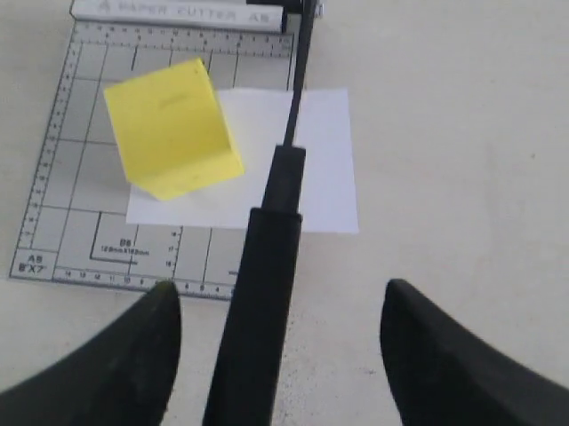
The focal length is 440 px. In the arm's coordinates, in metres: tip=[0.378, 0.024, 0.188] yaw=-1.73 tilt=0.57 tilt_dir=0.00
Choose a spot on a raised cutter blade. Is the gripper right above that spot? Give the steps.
Raised cutter blade: at (268, 249)
Going straight down, the gripper lands at: (304, 297)
Offset right in the image ≈ -0.005 m
Offset up in the image ≈ 0.018 m
Image right, in the arm's axes = (cos(yaw), sin(yaw)) = (cos(-1.73), sin(-1.73)) = (-0.159, -0.987)
Image up, in the arm's axes = (-sin(yaw), cos(yaw)) = (0.987, -0.159)
Move = offset right * image right + offset up * image up = -0.005 * (-0.159, -0.987) + 0.018 * (0.987, -0.159) = (0.019, 0.002) m
New position = tip + move = (0.378, 0.024) + (0.019, 0.002) = (0.397, 0.026) m
Length of the move = sqrt(0.019^2 + 0.002^2) = 0.019 m
Lined up (within 0.02 m)? 0.019 < 0.02, so yes
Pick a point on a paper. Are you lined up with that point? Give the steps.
Paper: at (324, 169)
Going straight down, the gripper lands at: (304, 297)
Offset right in the image ≈ 0.016 m
Offset up in the image ≈ 0.096 m
Image right, in the arm's axes = (cos(yaw), sin(yaw)) = (cos(-1.73), sin(-1.73)) = (-0.159, -0.987)
Image up, in the arm's axes = (-sin(yaw), cos(yaw)) = (0.987, -0.159)
Move = offset right * image right + offset up * image up = 0.016 * (-0.159, -0.987) + 0.096 * (0.987, -0.159) = (0.092, -0.031) m
New position = tip + move = (0.378, 0.024) + (0.092, -0.031) = (0.470, -0.007) m
Length of the move = sqrt(0.092^2 + (-0.031)^2) = 0.097 m
Lined up (within 0.02 m)? 0.097 >= 0.02, so no
